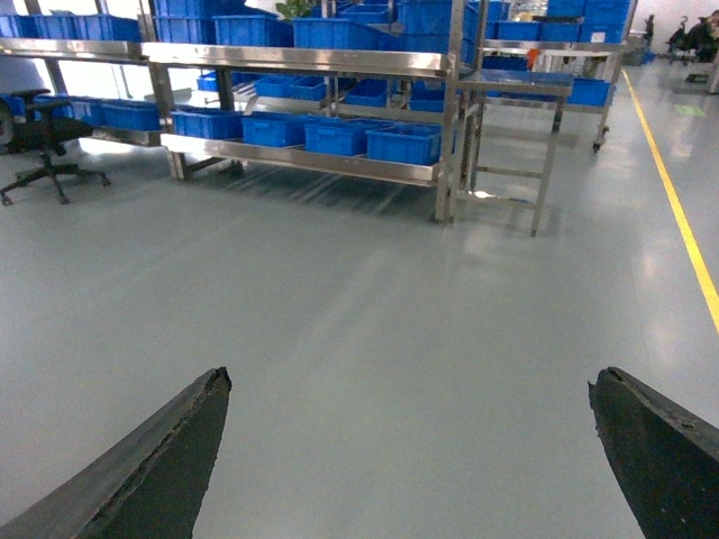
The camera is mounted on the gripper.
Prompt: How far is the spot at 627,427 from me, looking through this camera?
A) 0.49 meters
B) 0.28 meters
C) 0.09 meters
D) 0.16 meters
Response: C

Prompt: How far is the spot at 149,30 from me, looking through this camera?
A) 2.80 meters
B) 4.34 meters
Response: A

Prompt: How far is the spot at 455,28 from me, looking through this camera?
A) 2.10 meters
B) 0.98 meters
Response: A

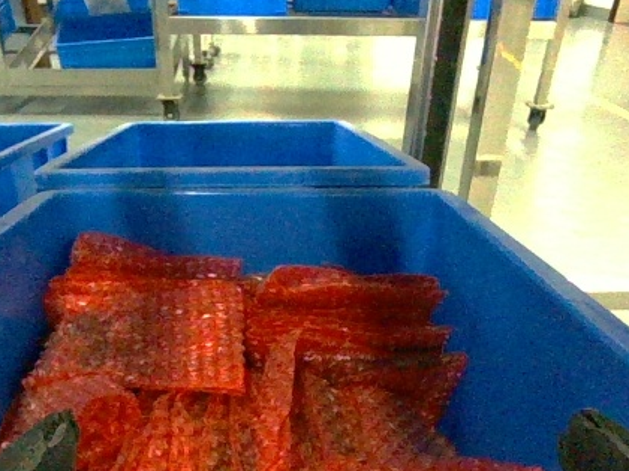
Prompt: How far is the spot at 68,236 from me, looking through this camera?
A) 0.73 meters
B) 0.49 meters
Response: B

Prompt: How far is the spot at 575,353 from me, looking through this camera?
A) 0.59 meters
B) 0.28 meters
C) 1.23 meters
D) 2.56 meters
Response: B

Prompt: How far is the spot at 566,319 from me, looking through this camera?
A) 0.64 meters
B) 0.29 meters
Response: B

